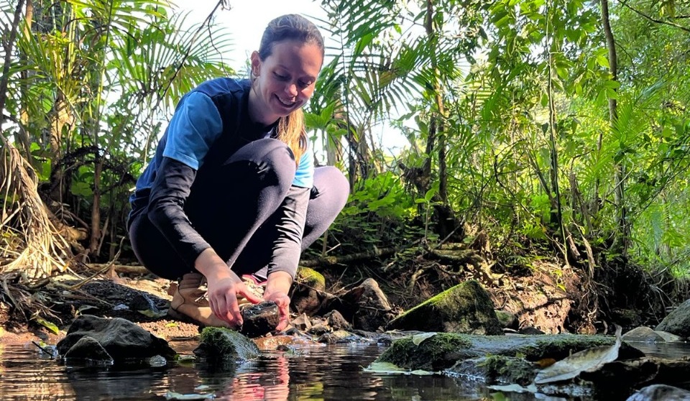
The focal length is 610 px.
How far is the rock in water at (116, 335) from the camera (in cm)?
169.5
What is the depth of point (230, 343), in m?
1.73
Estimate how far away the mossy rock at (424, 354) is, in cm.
155.6
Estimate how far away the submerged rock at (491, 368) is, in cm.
125.9
